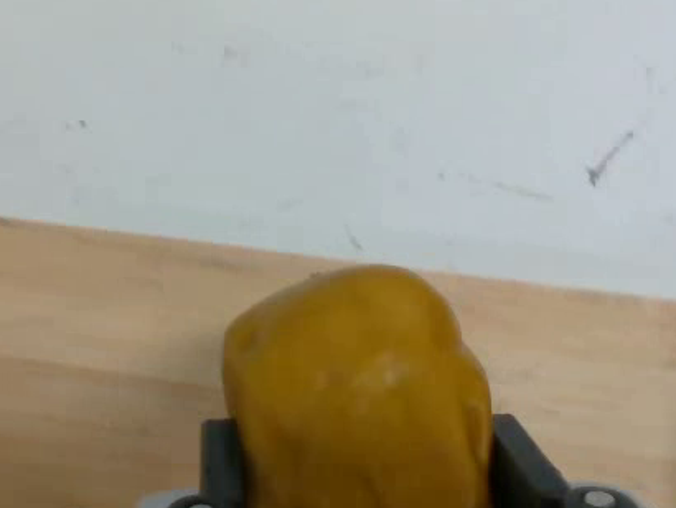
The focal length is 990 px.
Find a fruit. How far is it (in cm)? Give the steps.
Position in the image: (363, 424)
Endpoints: (249, 472), (490, 435)
Apparent size = sqrt((490 - 249)**2 + (472 - 435)**2) = 244 px
Physical size ~ 4.3 cm
Depth = focal length * physical size / apparent size = 990 * 4.3 / 244 = 17.4 cm
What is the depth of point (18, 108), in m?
0.348
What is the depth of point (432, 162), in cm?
33.3
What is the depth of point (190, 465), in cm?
30.3
